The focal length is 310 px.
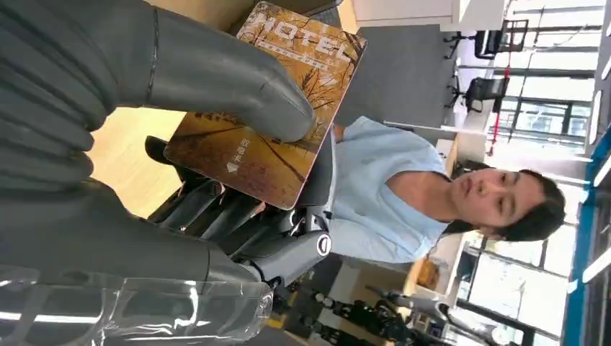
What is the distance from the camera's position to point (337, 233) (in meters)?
0.827

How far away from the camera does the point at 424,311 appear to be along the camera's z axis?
1.640 metres

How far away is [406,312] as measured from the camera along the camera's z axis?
5.817ft

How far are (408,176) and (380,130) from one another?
0.719ft

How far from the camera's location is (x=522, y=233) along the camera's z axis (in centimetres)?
68.7

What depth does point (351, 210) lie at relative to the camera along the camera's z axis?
873 millimetres

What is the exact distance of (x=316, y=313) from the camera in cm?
203.3

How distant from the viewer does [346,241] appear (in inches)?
32.53

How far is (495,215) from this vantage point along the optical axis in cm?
70.0

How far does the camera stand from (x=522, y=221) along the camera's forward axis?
67.7cm

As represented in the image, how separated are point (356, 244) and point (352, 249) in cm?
2.0

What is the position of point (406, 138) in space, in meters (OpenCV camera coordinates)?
(0.313, -0.115, 0.963)

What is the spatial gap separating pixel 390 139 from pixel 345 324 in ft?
4.676

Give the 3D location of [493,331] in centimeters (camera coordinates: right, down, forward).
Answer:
(93.4, 77.8, 152.9)

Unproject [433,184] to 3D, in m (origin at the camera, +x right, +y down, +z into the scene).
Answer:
(0.340, 0.026, 0.826)
